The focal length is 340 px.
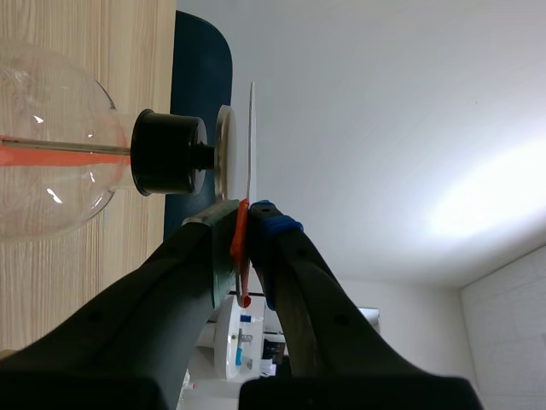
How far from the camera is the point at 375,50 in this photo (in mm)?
998

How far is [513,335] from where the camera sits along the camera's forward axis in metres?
1.997

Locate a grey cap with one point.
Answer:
(223,153)

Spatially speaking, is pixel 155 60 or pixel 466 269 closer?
pixel 155 60

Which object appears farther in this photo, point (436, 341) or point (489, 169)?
point (436, 341)

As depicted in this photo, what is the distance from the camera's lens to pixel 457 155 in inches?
52.61

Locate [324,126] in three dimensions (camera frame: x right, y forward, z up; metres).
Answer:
(0.177, 1.273, 0.290)

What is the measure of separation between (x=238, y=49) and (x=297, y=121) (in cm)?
34.6

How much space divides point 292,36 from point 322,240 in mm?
1317

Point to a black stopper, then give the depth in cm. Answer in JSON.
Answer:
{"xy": [168, 151], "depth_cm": 13.7}

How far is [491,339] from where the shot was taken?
7.101 ft

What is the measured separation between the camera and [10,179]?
0.417 feet

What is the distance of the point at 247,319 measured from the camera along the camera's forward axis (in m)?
2.416

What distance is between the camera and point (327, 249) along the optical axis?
2.159m

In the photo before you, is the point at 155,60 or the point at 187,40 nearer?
the point at 155,60

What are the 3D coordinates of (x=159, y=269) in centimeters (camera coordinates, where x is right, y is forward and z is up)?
(-2.8, 7.9, -1.6)

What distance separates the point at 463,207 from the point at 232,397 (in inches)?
70.69

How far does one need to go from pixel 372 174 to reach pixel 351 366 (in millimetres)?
1492

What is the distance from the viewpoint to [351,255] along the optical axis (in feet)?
7.230
